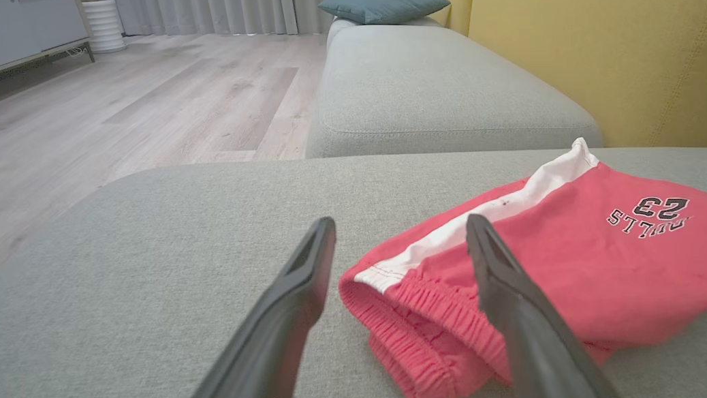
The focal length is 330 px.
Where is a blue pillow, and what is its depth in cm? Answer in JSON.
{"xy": [388, 4], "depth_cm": 148.7}
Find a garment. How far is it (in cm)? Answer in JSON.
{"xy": [633, 248], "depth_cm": 23.4}
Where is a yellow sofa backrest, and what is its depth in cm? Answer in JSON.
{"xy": [673, 28], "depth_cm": 52.1}
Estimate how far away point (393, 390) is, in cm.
17.3
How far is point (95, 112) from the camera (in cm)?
148.2
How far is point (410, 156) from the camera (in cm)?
41.7
